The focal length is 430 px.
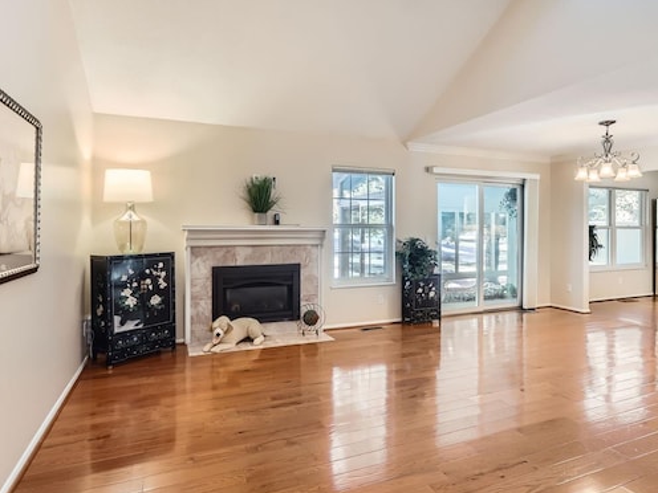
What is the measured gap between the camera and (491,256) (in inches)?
255

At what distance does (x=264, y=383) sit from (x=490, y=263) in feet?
14.0

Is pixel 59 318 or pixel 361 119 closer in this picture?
pixel 59 318

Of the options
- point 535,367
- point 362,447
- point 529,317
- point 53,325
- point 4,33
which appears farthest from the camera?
point 529,317

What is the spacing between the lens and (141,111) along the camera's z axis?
4.54 metres

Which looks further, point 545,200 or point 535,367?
point 545,200

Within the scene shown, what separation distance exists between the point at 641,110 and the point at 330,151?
327 centimetres

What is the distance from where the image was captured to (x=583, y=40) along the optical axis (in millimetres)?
2991

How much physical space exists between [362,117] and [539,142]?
2.45 meters

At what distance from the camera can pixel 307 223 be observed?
527 centimetres

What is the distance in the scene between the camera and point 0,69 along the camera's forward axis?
6.64 feet

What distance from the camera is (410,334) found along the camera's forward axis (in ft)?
16.7

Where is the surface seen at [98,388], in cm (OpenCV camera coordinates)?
(-179, 111, 348)

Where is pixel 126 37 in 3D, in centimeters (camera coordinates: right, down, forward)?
(-169, -176, 366)

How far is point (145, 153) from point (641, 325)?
6.42 metres

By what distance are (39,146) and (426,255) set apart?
4241 millimetres

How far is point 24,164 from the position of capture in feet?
7.57

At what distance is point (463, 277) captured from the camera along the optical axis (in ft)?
20.6

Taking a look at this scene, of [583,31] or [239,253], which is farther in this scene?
[239,253]

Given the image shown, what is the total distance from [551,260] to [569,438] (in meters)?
4.87

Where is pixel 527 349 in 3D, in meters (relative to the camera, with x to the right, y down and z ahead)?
(2.09, 1.08, 4.43)

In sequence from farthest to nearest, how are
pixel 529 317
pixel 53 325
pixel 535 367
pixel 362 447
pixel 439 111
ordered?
pixel 529 317 → pixel 439 111 → pixel 535 367 → pixel 53 325 → pixel 362 447

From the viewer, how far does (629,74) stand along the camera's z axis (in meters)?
2.90
